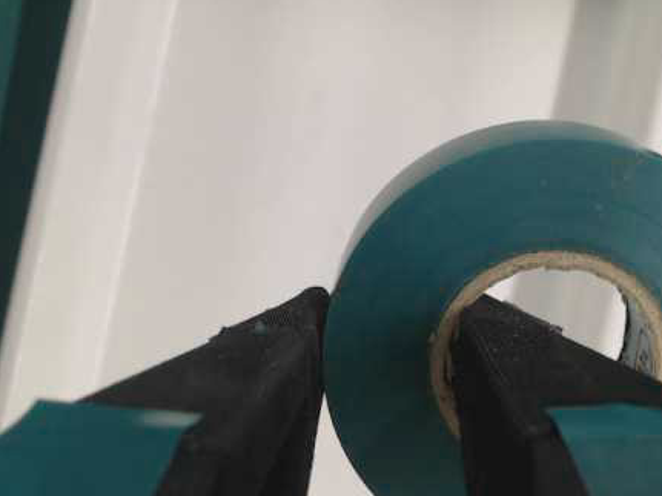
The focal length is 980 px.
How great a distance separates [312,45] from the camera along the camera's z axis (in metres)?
0.404

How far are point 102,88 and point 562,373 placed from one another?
0.998 ft

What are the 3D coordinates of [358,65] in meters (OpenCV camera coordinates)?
(0.012, -0.075, 0.402)

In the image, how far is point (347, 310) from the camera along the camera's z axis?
0.471 feet

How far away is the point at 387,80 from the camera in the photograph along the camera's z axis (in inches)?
15.79

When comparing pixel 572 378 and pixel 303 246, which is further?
pixel 303 246

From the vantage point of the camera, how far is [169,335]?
15.95 inches

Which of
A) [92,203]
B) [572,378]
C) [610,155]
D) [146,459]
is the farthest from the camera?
[92,203]

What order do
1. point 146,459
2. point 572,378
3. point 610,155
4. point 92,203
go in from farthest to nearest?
point 92,203 > point 610,155 > point 572,378 > point 146,459

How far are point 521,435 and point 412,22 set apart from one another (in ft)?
1.074

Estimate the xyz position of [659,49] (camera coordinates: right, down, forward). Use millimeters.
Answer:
(121, -73, 358)

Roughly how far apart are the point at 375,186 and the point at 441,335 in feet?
0.853

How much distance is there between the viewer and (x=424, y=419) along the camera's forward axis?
0.147 metres

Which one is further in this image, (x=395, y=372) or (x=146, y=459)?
(x=395, y=372)

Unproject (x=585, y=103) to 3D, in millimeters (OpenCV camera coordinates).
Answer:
(104, -59, 394)

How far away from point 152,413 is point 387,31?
324 mm

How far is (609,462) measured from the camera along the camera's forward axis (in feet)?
0.289

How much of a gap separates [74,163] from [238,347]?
10.50 inches

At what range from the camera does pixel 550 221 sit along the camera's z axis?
136 millimetres

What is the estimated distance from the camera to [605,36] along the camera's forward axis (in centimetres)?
39.4

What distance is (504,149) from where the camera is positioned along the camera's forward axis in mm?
134

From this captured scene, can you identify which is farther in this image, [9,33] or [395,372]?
[9,33]

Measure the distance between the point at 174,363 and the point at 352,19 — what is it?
30.2 cm
